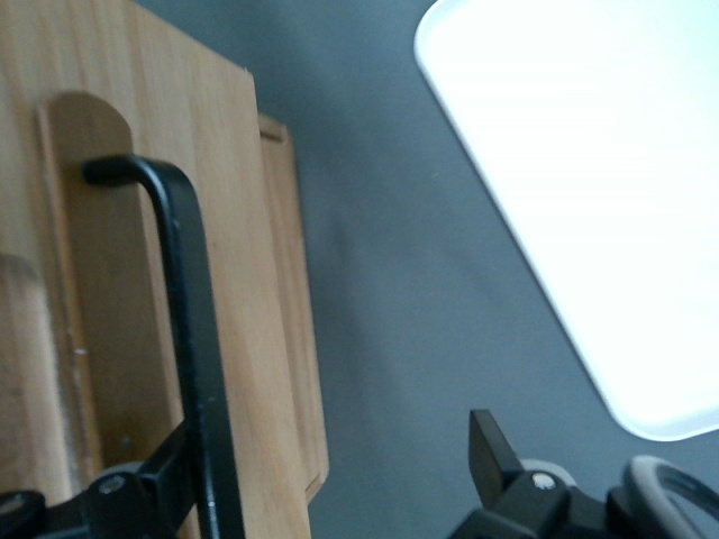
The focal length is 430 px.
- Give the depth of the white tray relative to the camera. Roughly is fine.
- 13 inches.
